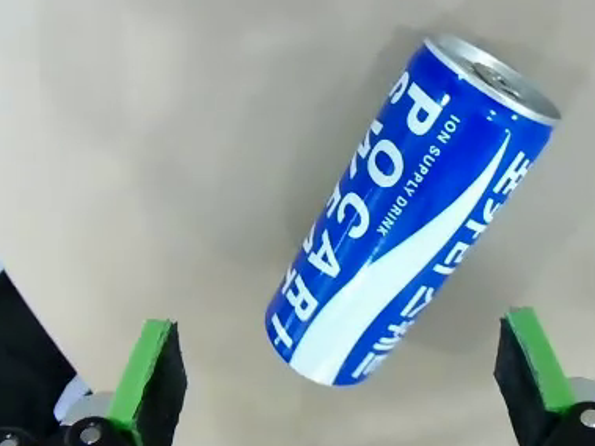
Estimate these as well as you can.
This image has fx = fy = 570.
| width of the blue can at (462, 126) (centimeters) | 4.9 |
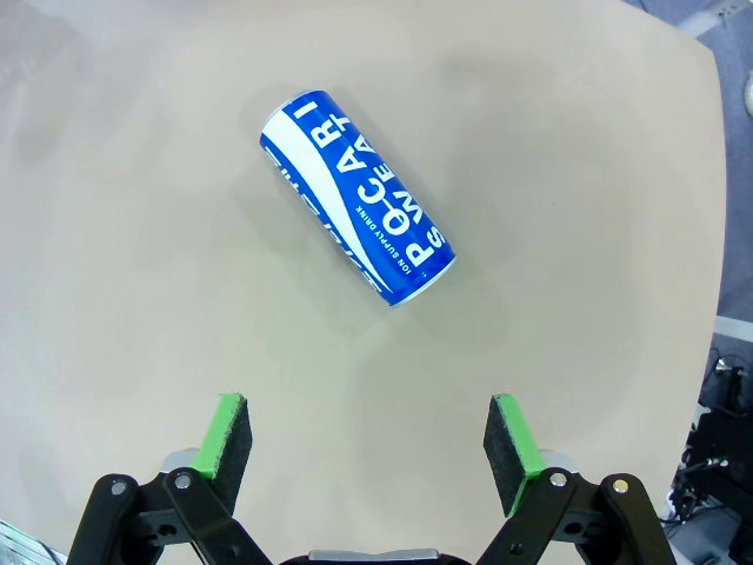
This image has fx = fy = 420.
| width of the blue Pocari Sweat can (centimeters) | 4.9 |
